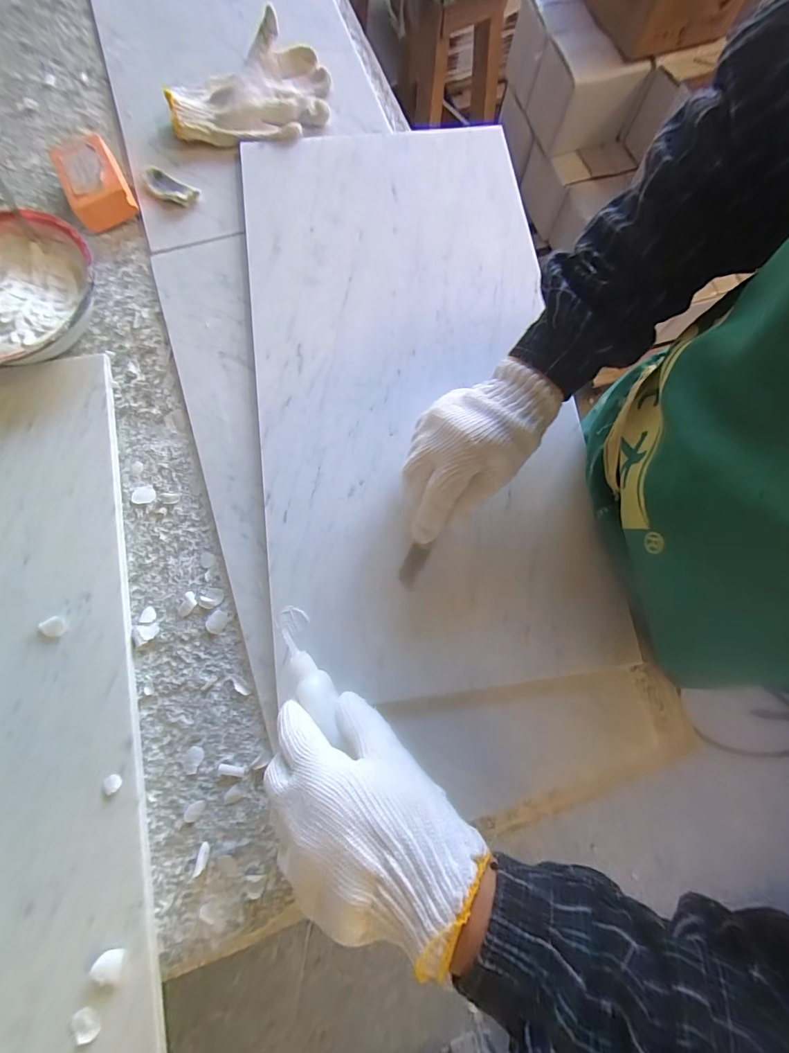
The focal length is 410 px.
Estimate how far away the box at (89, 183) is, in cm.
44.6
